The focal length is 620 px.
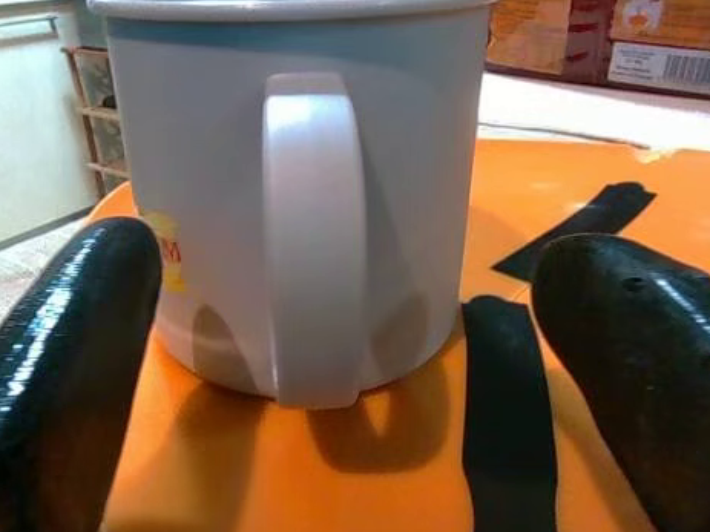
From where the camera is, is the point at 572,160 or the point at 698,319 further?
the point at 572,160

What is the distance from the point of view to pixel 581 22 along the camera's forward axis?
410mm

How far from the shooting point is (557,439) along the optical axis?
12.3cm

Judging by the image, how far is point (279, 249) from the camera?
8.0 cm

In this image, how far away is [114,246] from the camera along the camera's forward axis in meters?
0.085

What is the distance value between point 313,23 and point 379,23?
1.1cm

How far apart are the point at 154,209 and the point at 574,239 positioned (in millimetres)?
77

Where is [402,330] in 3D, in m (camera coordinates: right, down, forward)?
(0.009, 0.013, 0.129)

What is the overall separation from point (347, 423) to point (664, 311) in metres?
0.066

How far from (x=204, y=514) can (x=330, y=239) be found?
5.5cm

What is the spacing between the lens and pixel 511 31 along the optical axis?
44.3cm

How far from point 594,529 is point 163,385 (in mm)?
85

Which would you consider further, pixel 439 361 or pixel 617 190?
pixel 617 190

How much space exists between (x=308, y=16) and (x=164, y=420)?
0.081 m

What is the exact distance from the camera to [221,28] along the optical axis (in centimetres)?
9.7

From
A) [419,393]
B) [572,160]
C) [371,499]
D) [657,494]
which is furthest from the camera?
[572,160]

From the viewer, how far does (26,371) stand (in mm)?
61

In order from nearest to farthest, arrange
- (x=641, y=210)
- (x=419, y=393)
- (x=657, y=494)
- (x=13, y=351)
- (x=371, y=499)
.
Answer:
(x=13, y=351)
(x=657, y=494)
(x=371, y=499)
(x=419, y=393)
(x=641, y=210)

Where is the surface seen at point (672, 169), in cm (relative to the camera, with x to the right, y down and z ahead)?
(11.3, -3.5, 23.0)

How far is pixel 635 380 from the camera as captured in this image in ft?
0.271

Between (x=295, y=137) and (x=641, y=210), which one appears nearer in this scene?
(x=295, y=137)

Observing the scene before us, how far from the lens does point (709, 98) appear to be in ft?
1.269

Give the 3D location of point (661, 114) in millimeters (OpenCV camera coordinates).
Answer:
(174, -87, 363)
